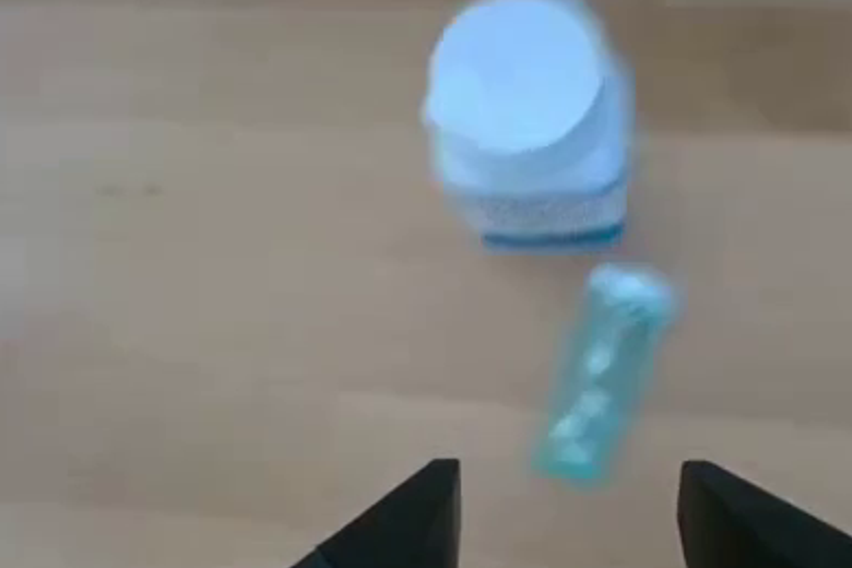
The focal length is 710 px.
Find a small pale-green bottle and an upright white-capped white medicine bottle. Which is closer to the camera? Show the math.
Small pale-green bottle: at (595, 381), depth ≈ 22.0 cm
Upright white-capped white medicine bottle: at (529, 121), depth ≈ 14.5 cm
Compare the depths: 14.5 < 22.0
Answer: upright white-capped white medicine bottle
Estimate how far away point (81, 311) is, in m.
0.251
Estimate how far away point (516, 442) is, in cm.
22.2
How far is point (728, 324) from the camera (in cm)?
21.5
